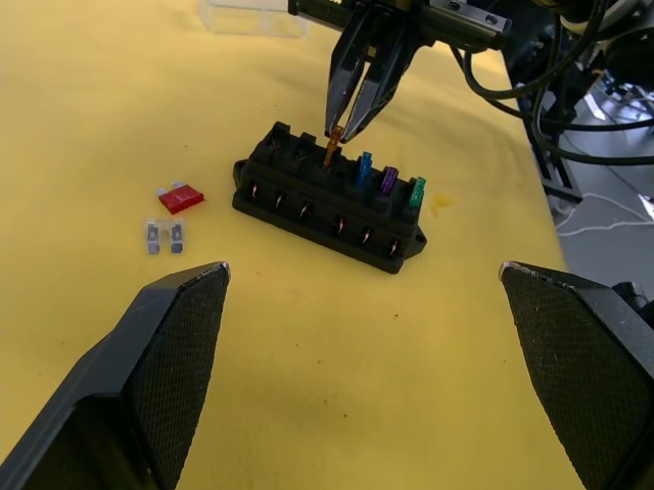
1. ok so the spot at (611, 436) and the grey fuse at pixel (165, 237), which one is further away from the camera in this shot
The grey fuse at pixel (165, 237)
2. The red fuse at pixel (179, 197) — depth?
20.5 cm
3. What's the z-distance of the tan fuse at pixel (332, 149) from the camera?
20.1 cm
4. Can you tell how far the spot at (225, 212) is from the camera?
21.5 cm
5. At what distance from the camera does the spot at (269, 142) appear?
21.0 cm
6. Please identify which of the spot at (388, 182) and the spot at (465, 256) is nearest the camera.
The spot at (388, 182)
